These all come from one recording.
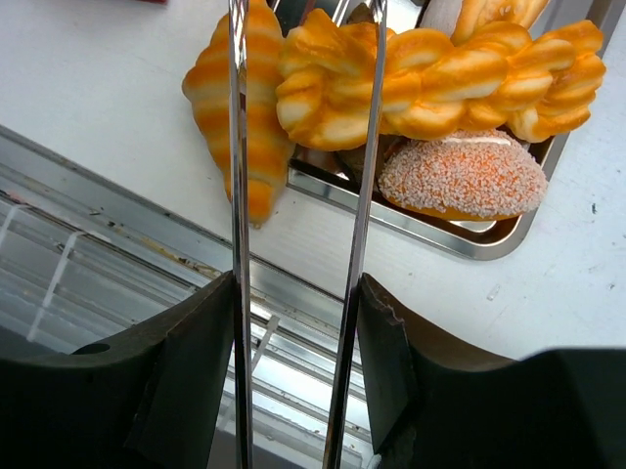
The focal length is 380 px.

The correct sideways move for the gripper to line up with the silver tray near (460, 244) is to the right.
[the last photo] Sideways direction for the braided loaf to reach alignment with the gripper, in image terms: left.
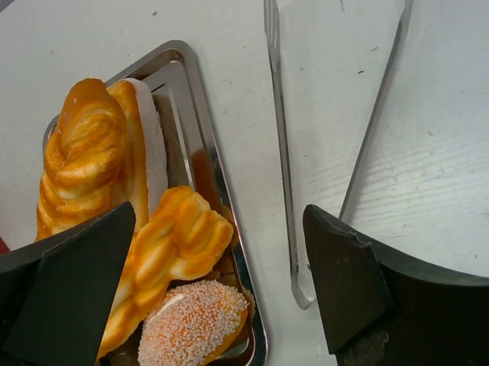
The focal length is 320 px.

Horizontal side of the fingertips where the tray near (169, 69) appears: left
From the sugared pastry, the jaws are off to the right as seen in the photo.
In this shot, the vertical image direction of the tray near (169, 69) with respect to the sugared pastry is up.
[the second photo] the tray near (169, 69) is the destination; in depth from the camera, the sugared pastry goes farther
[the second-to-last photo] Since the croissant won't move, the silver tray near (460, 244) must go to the left in the image to meet it.
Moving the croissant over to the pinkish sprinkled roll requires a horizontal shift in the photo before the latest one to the right.
